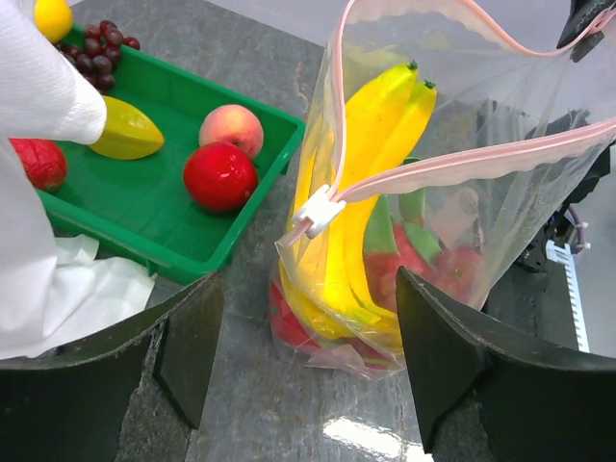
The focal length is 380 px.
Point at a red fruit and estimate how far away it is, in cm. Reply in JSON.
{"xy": [221, 180], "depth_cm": 37.3}
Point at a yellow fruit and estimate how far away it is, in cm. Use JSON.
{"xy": [131, 137], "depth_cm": 40.9}
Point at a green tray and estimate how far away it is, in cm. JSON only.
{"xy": [133, 206], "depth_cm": 40.3}
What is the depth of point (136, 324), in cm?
9.1
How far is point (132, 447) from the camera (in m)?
0.076
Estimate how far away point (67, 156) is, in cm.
42.1
